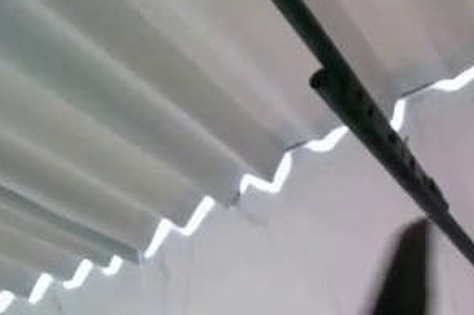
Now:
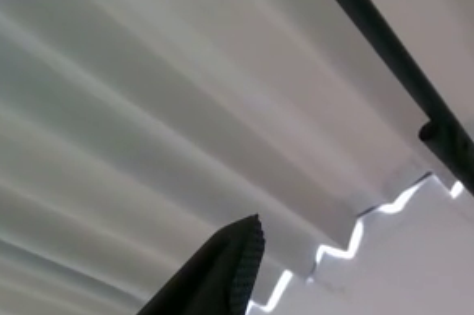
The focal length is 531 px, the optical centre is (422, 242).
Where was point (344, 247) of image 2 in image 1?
[269, 179]
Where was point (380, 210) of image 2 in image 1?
[309, 146]
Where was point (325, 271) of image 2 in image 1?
[248, 202]
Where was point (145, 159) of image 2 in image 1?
[54, 63]
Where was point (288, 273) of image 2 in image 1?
[209, 199]
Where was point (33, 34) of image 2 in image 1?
out of view
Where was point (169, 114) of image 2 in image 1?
[83, 17]
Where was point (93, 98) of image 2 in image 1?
out of view
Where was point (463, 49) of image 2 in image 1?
out of view
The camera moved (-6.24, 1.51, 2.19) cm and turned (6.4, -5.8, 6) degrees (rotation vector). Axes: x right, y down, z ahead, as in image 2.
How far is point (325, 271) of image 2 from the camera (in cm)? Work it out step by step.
Same point in image 1: (248, 202)
Lens distortion: small
Corrected for the turn = (248, 202) rotated by (-6.4, 5.8, -6) degrees = (306, 277)
Disparity in x = 306 - 325 = -19 px
Pixels from centre = 306 - 422 = -116 px
Depth = (focal length × move right - pixels from centre × move ahead) / disparity = (531 × (-6.24) - (-116) × 2.19) / (-19) = (-3313.44 - (-254.04)) / (-19) = -3059.4 / (-19) = 161.0 cm
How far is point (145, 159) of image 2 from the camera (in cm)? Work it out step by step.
Same point in image 1: (54, 63)
Lens distortion: too large to triangulate
Depth ≈ 122.4 cm
